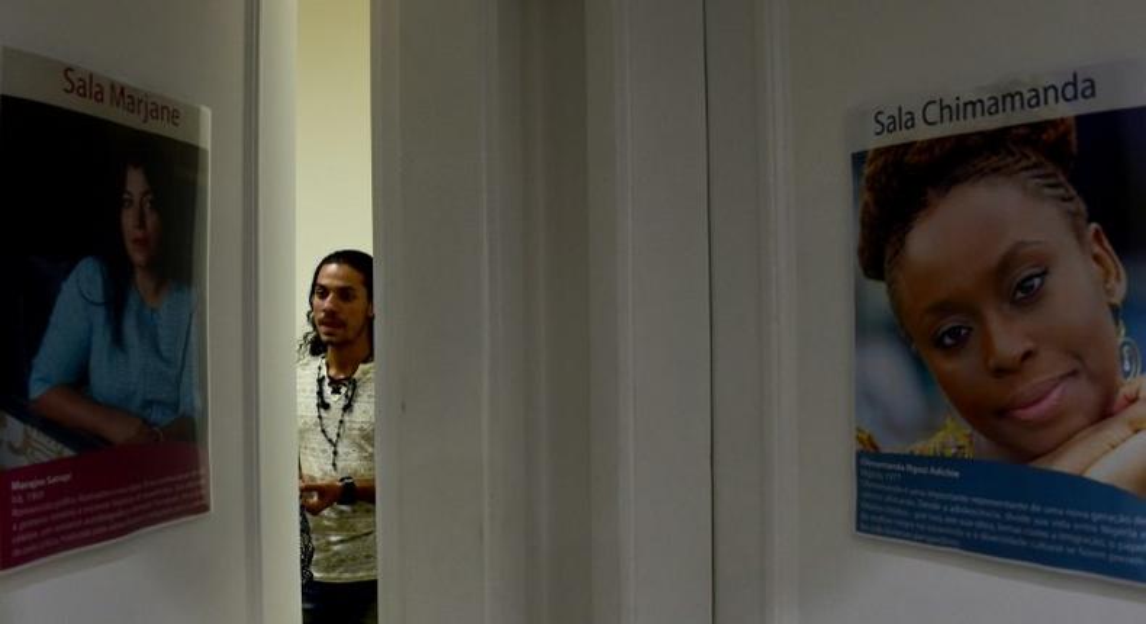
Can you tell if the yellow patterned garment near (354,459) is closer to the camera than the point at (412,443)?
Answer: nope
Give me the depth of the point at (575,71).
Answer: 1.93 metres
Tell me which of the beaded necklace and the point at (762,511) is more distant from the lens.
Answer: the beaded necklace
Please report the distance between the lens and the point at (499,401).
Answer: 1.89 metres
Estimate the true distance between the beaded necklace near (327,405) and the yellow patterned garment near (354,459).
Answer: 0.16 metres
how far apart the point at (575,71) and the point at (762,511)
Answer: 0.70 metres
